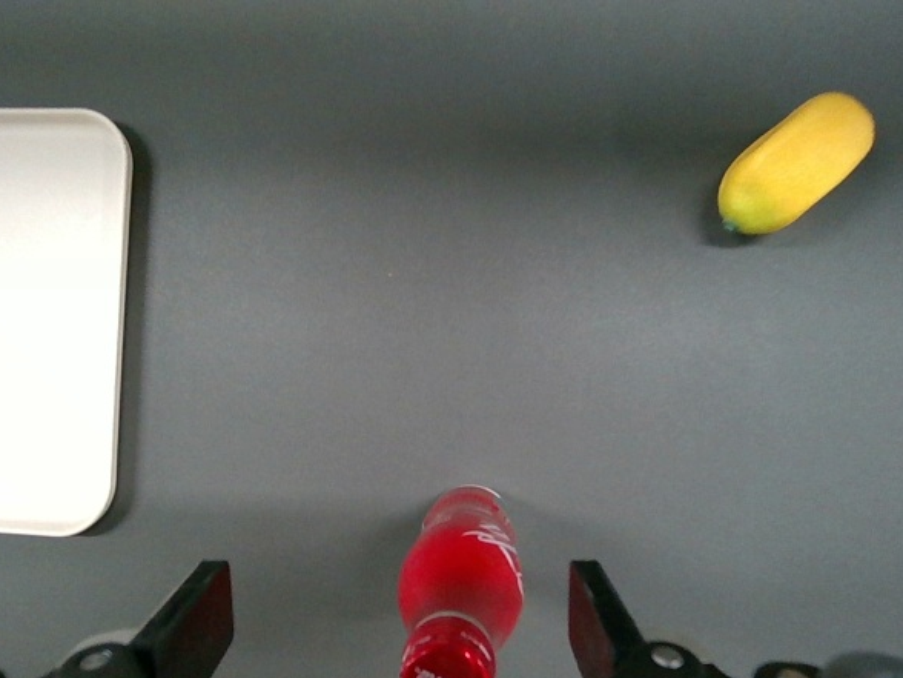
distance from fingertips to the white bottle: Can't see any white bottle.
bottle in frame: Yes.
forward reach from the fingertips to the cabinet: Not in frame.
